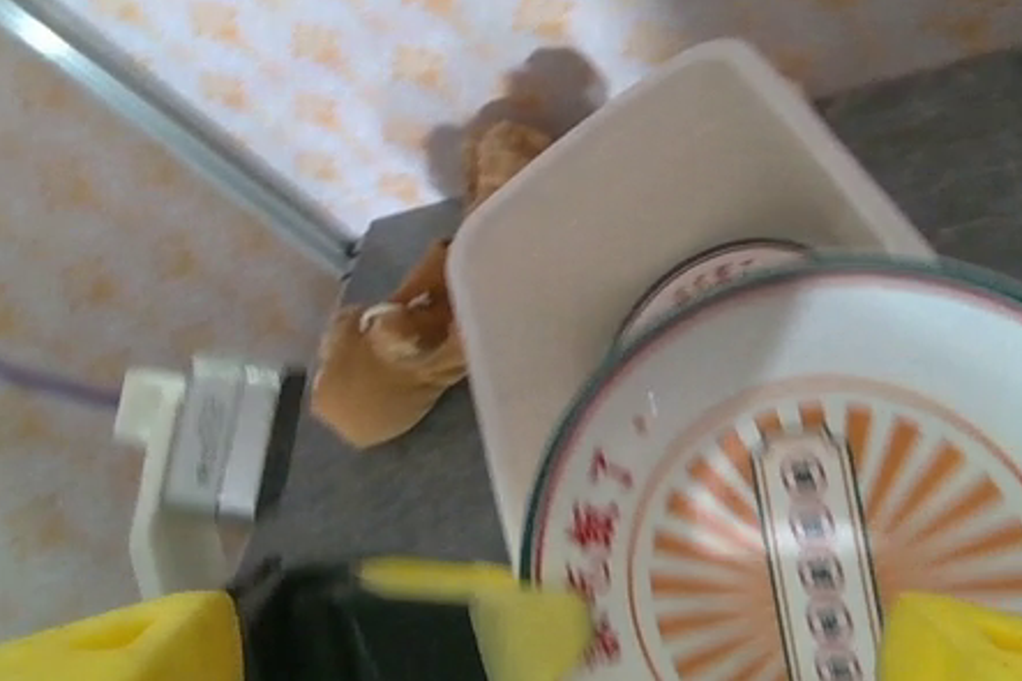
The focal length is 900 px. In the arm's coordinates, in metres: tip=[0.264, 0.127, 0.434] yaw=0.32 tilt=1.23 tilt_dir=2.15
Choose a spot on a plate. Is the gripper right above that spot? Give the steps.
Plate: pixel (896, 536)
Where the gripper would land: below the image
Error right in the image ≈ -0.001 m
Error up in the image ≈ 0.069 m
Image right, in the arm's axes = (cos(yaw), sin(yaw)) = (cos(0.32), sin(0.32)) = (0.949, 0.315)
Image up, in the arm's axes = (-sin(yaw), cos(yaw)) = (-0.315, 0.949)
Move = error right × image right + error up × image up = -0.001 × (0.949, 0.315) + 0.069 × (-0.315, 0.949) = (-0.023, 0.065) m
Goal = tip + move = (0.264, 0.127) + (-0.023, 0.065) = (0.241, 0.192) m
Distance to move = √((-0.023)² + 0.065²) = 0.069 m
Lined up (within 0.02 m)? 0.069 ≥ 0.02, so no
